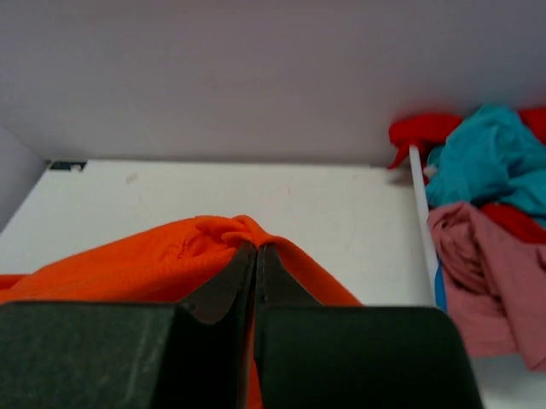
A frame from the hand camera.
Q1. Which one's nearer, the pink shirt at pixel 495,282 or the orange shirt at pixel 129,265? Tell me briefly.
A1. That's the orange shirt.

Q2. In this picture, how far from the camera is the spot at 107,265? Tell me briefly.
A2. It's about 7.1 inches away.

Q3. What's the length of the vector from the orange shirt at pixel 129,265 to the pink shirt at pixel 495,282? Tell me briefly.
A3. Looks like 15.1 inches.

